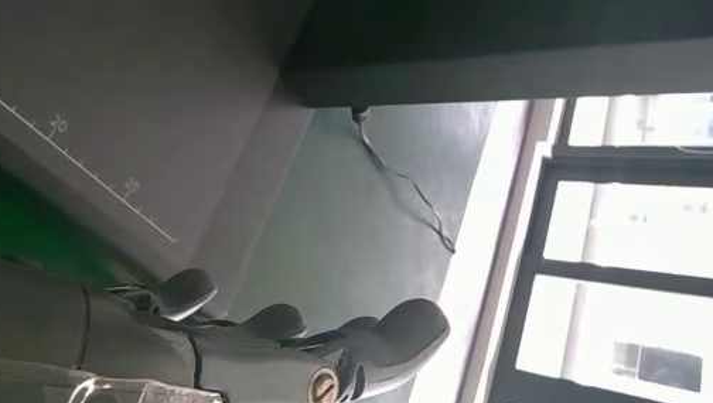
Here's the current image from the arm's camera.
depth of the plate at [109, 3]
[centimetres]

24.7 cm

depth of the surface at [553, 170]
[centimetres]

183.7 cm

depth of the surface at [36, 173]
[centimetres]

22.7 cm

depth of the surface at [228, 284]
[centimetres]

33.0 cm

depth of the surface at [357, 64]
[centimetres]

32.2 cm

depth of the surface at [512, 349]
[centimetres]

183.2 cm

